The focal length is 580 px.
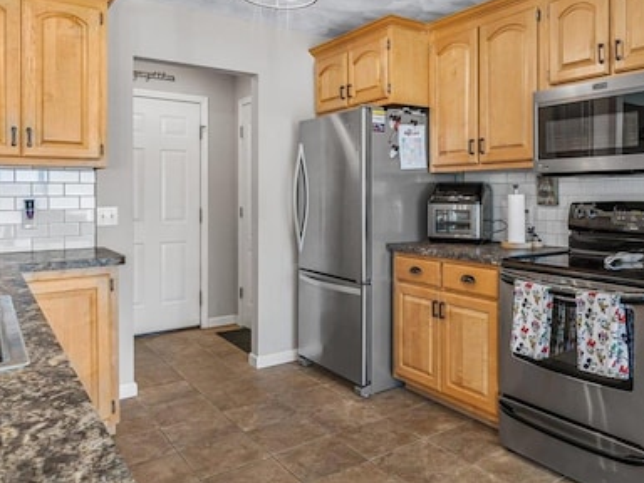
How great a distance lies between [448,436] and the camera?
9.48 feet

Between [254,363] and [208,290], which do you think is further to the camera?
[208,290]

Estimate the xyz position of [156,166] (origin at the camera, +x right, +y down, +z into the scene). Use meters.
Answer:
(-1.37, -0.64, 5.09)

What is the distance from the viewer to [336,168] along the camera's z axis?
3628mm

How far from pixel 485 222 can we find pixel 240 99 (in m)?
2.67

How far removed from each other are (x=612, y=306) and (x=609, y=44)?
1.22m

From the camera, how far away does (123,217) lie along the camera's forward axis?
11.8 ft

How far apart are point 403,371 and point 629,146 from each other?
72.6 inches

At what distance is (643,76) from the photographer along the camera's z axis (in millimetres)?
2284

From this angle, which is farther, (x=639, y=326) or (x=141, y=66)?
(x=141, y=66)

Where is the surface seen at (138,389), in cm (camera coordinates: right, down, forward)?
(-110, 90, 377)

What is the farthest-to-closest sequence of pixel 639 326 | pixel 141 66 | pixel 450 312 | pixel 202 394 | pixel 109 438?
pixel 141 66 → pixel 202 394 → pixel 450 312 → pixel 639 326 → pixel 109 438

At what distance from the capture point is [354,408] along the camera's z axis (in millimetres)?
3319

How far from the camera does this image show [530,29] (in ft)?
9.36

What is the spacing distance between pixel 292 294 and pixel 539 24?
244cm

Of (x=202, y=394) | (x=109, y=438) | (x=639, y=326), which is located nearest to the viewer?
(x=109, y=438)

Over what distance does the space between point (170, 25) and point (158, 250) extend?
2119 mm

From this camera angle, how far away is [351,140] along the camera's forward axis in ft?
11.5

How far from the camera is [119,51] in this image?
3.50 metres

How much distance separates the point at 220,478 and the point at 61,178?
1.87m

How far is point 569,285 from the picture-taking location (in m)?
2.31

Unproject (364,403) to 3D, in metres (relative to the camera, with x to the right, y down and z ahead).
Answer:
(0.26, 0.94, 3.39)

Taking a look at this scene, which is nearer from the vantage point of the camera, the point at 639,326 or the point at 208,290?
the point at 639,326
